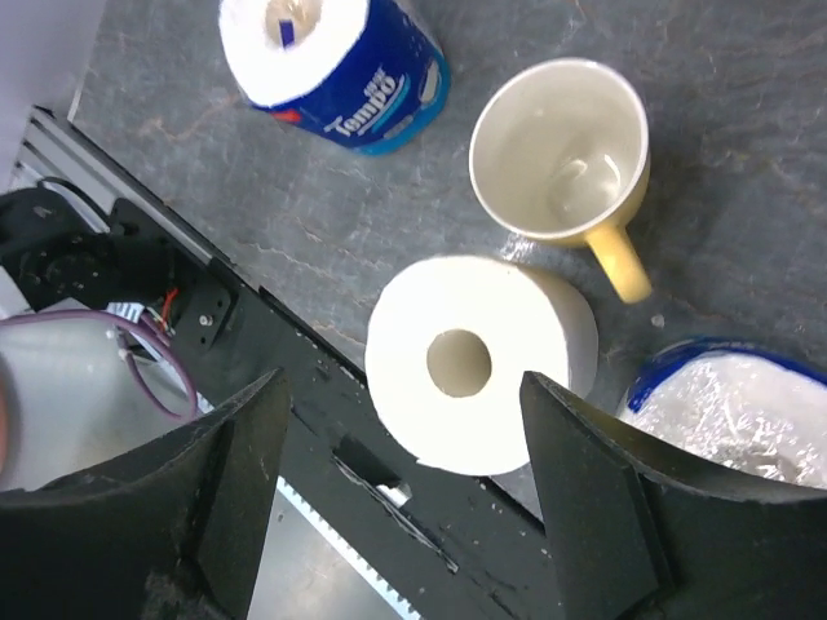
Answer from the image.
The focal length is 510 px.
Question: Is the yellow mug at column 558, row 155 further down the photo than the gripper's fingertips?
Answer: no

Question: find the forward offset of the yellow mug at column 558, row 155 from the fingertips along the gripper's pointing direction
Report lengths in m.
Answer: about 0.195 m

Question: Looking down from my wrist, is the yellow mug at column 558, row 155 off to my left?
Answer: no

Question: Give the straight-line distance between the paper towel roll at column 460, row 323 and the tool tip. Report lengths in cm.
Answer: about 10.6 cm

